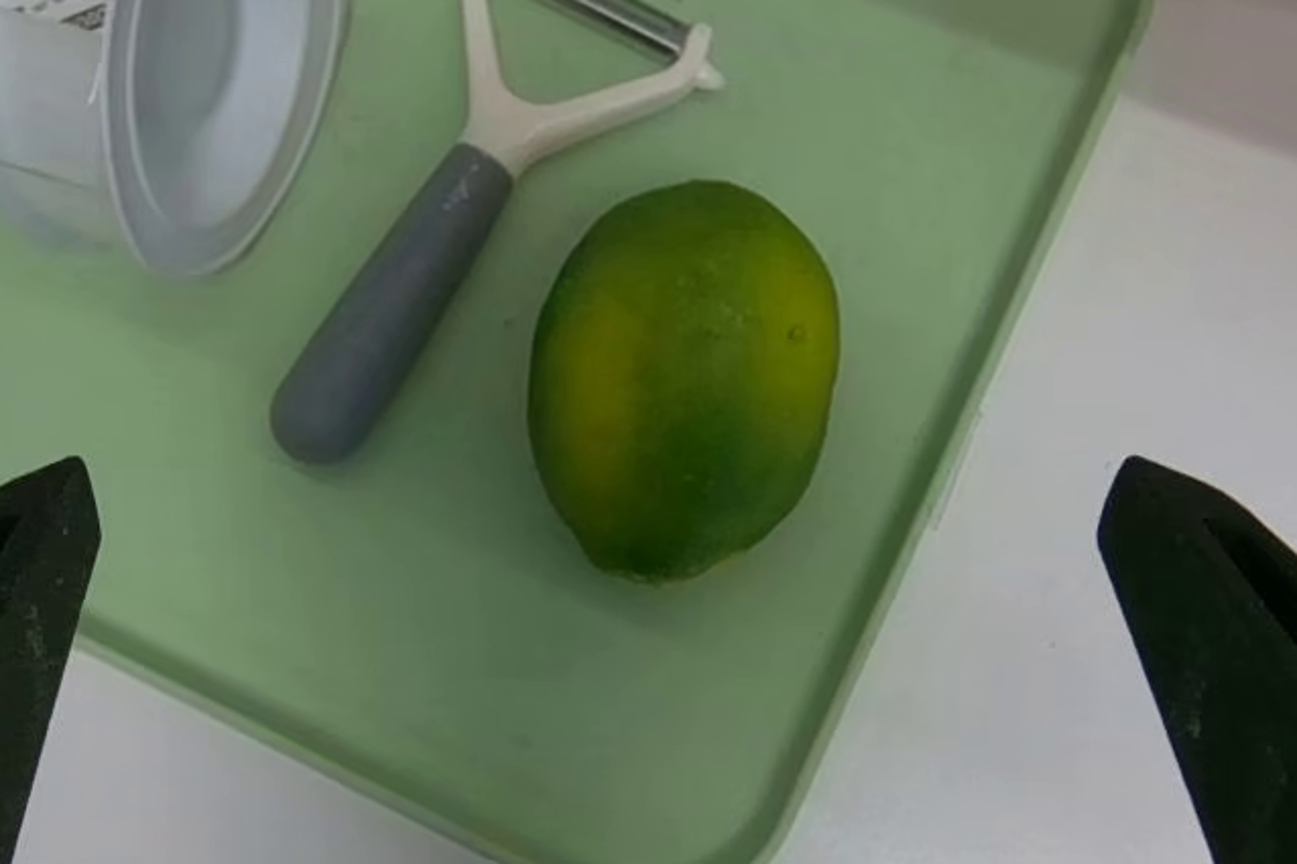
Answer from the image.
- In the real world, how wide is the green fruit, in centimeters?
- 6.0 cm wide.
